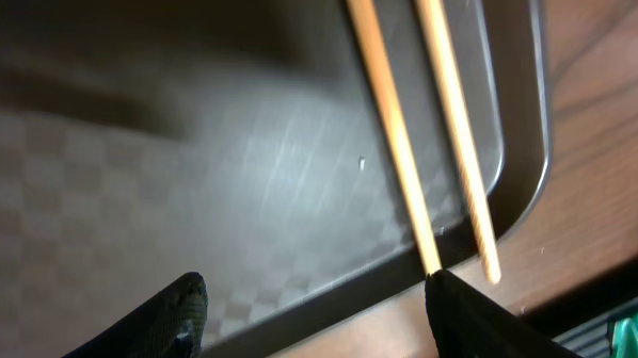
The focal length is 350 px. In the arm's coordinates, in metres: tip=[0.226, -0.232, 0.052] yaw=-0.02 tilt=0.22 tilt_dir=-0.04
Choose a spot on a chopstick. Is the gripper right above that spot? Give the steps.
Chopstick: at (465, 140)
Going straight down, the gripper lands at: (284, 184)
Gap right in the picture ~ 0.077 m
Gap up in the picture ~ 0.019 m
Picture right, in the arm's axes = (cos(yaw), sin(yaw)) = (cos(-0.02), sin(-0.02)) = (1.000, -0.020)
Picture up, in the arm's axes = (-sin(yaw), cos(yaw)) = (0.020, 1.000)
Move = gap right * picture right + gap up * picture up = 0.077 * (1.000, -0.020) + 0.019 * (0.020, 1.000) = (0.077, 0.017) m
Goal = tip + move = (0.226, -0.232) + (0.077, 0.017) = (0.303, -0.215) m
Length of the move = sqrt(0.077**2 + 0.017**2) = 0.079 m
Lined up (within 0.02 m)? 0.079 >= 0.02, so no
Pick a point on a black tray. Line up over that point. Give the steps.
Black tray: at (180, 135)
Going straight down, the gripper lands at: (284, 184)
Gap right in the picture ~ -0.039 m
Gap up in the picture ~ 0.025 m
Picture right, in the arm's axes = (cos(yaw), sin(yaw)) = (cos(-0.02), sin(-0.02)) = (1.000, -0.020)
Picture up, in the arm's axes = (-sin(yaw), cos(yaw)) = (0.020, 1.000)
Move = gap right * picture right + gap up * picture up = -0.039 * (1.000, -0.020) + 0.025 * (0.020, 1.000) = (-0.038, 0.026) m
Goal = tip + move = (0.226, -0.232) + (-0.038, 0.026) = (0.188, -0.206) m
Length of the move = sqrt((-0.038)**2 + 0.026**2) = 0.046 m
Already lined up (within 0.02 m)? 0.046 >= 0.02, so no
